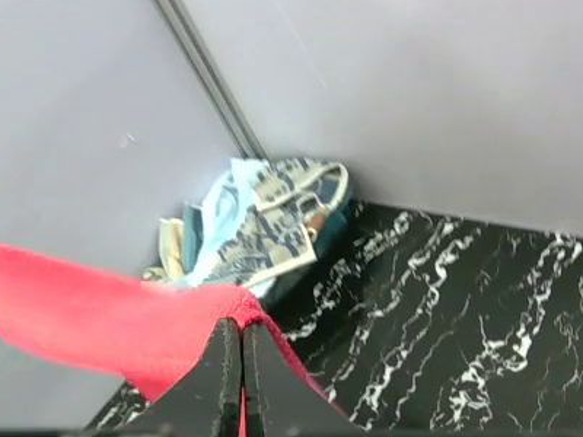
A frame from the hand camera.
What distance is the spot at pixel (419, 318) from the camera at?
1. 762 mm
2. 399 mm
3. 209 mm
1.
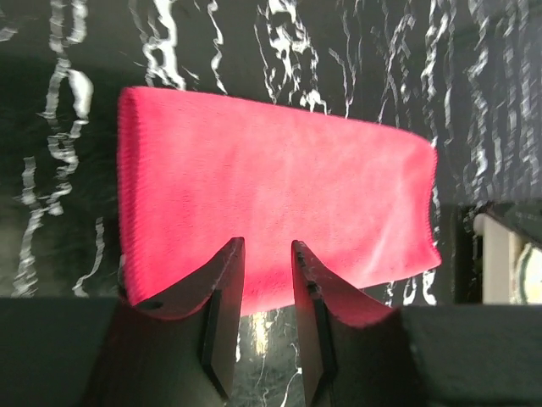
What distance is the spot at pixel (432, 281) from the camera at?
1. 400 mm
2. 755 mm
1.
